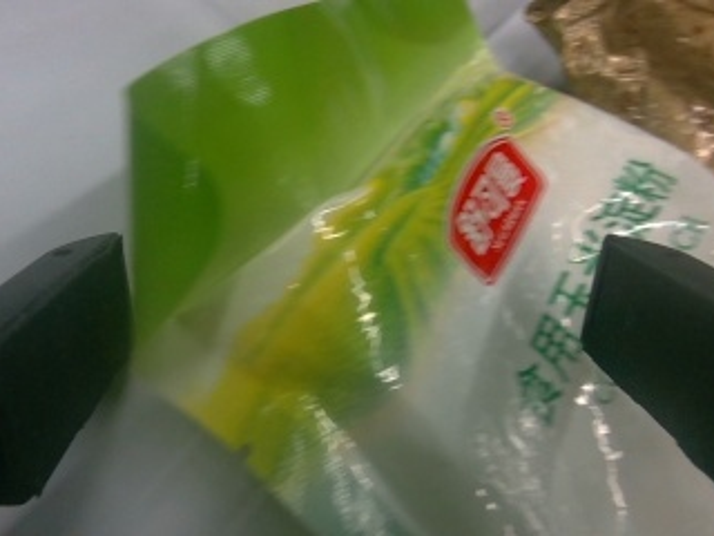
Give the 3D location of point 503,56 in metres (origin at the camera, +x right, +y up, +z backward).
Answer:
(0.054, 0.078, -0.182)

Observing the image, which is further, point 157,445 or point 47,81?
point 47,81

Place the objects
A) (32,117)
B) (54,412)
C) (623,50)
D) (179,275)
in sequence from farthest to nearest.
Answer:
(623,50) > (32,117) > (179,275) > (54,412)

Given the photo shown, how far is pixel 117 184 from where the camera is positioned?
106 mm

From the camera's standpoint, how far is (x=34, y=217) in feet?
0.317

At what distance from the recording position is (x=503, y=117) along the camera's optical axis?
4.61 inches

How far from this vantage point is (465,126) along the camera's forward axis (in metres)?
0.112

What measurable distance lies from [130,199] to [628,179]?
0.113m

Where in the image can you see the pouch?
(380, 311)

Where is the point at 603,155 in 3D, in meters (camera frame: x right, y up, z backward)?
(0.058, 0.027, -0.118)

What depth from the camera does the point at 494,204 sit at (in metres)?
0.106

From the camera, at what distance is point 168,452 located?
3.47 inches

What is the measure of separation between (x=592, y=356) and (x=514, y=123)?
0.189 ft

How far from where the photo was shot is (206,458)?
3.55 inches

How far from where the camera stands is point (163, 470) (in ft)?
0.284

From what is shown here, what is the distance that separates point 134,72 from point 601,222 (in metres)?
0.118

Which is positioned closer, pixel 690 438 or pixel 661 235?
pixel 690 438

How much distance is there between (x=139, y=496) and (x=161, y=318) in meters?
0.032
